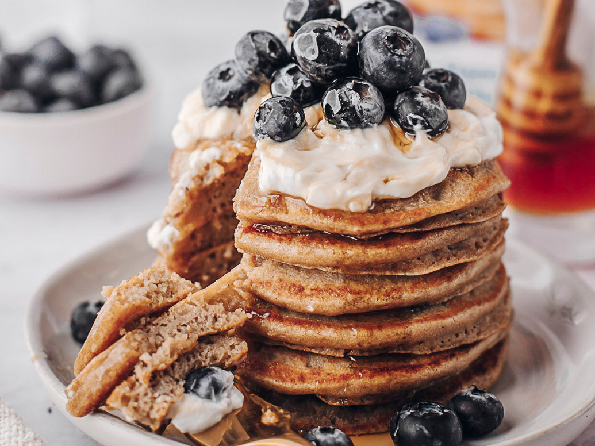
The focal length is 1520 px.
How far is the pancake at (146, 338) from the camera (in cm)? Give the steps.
Opposite edges: (67, 410), (237, 268)
Actual size ~ 5.8 cm
Apparent size = sqrt((237 - 67)**2 + (410 - 268)**2) = 222 px
Distance = focal length * actual size / apparent size = 1520 * 5.8 / 222 = 39.7 cm
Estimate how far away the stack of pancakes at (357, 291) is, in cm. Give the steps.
Opposite edges: (494, 160), (297, 430)
Actual size ~ 8.9 cm
Apparent size = sqrt((494 - 297)**2 + (430 - 160)**2) = 334 px
Distance = focal length * actual size / apparent size = 1520 * 8.9 / 334 = 40.5 cm
